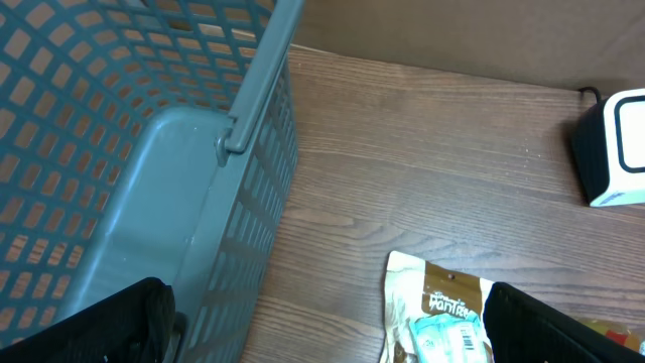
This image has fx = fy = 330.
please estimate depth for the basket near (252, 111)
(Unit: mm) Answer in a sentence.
The basket near (252, 111) sits 172 millimeters from the camera.
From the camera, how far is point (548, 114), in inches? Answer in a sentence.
Measured from the camera, point (548, 114) is 18.0 inches away.
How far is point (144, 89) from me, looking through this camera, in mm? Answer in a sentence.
The distance from the camera to point (144, 89) is 427 millimeters.
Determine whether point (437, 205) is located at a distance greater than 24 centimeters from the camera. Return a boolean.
true
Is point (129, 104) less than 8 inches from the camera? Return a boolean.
false
